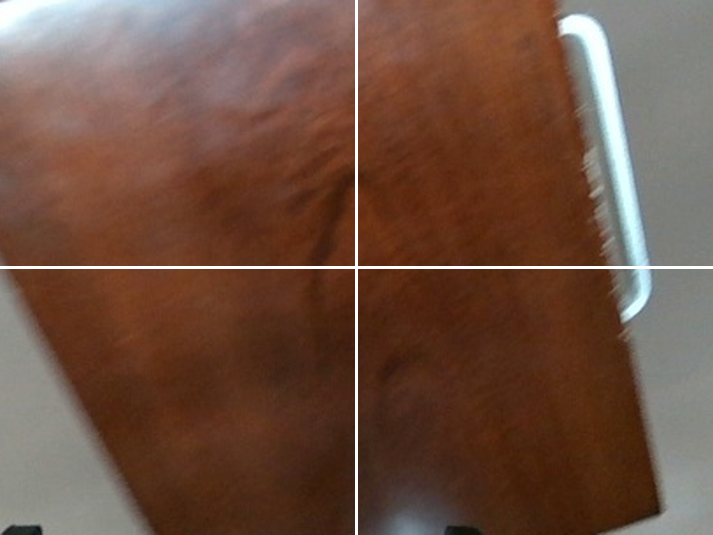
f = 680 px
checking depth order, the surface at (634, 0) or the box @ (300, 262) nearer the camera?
The box @ (300, 262)
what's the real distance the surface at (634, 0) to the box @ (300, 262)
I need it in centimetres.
~33.7 centimetres
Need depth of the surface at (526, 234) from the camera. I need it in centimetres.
~30.5 centimetres
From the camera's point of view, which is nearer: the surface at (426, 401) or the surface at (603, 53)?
The surface at (426, 401)
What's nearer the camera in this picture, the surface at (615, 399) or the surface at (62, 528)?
The surface at (615, 399)
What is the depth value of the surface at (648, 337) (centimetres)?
~57.5 centimetres
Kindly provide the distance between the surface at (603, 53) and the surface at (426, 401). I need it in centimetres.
~30.3 centimetres
